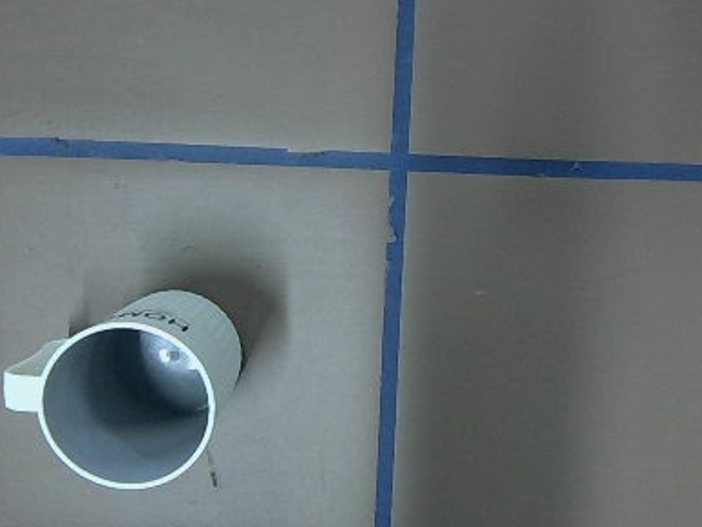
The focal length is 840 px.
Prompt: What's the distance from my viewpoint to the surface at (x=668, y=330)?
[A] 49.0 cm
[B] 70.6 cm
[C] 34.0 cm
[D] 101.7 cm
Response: [A]

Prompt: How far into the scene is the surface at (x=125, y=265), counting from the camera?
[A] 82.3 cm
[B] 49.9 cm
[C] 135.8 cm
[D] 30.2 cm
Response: [B]

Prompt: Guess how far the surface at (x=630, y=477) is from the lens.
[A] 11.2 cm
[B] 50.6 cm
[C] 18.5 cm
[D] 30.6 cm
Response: [B]

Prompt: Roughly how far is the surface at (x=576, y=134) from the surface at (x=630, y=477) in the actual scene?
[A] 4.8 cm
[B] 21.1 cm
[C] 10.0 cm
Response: [B]

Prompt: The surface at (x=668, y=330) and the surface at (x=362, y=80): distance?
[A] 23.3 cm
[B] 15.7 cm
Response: [A]

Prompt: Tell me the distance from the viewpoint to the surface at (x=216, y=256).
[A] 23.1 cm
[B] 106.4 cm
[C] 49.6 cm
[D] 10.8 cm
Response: [C]

